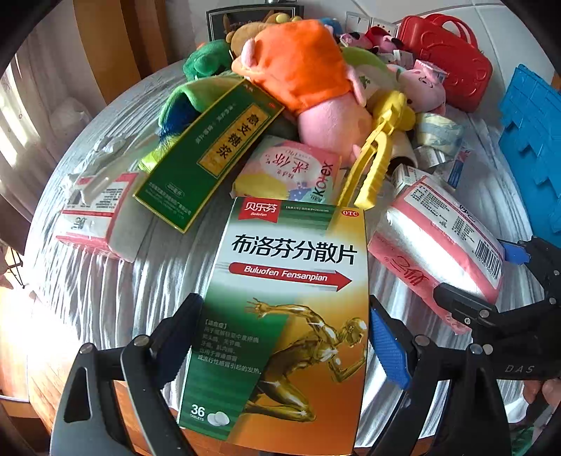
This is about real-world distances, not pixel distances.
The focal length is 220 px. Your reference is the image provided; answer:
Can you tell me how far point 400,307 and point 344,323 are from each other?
0.125m

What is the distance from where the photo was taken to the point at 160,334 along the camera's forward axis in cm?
7.3

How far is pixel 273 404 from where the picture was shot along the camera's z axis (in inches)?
2.93

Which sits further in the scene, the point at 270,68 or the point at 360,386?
the point at 270,68

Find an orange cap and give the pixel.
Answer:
(309,77)

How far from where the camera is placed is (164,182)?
159 millimetres

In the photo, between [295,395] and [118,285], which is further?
[118,285]

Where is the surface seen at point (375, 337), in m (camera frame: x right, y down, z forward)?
(0.047, 0.050, 0.091)

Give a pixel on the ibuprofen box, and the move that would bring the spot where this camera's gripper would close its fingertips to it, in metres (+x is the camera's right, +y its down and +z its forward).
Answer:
(291, 281), offset (0.006, -0.013, -0.024)

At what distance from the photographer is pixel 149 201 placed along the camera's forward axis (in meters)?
0.152

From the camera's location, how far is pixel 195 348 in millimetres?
89

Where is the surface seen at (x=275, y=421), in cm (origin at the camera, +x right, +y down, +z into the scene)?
(-0.2, 8.2, 7.0)

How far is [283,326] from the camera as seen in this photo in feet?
0.310

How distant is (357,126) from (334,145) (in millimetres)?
35

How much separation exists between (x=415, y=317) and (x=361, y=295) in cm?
12.7

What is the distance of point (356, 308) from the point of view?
97 mm

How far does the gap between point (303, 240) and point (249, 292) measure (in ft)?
0.133

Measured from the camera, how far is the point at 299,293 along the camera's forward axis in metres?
0.103

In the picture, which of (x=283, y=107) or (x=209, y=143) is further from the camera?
(x=283, y=107)
